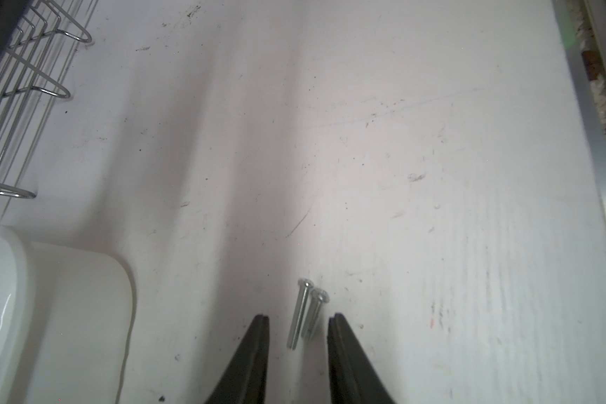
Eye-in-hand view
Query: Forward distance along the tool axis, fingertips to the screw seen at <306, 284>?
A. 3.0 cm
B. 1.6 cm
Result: A
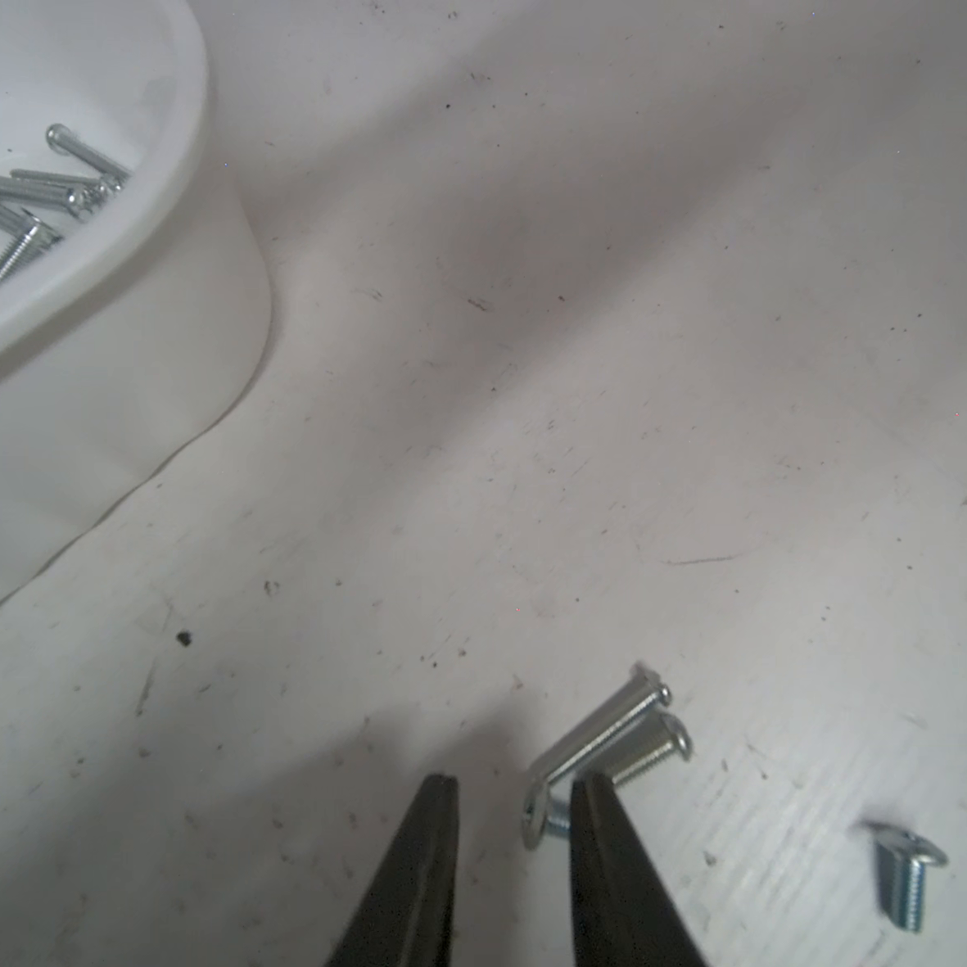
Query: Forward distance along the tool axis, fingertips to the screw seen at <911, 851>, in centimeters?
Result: 0.6 cm
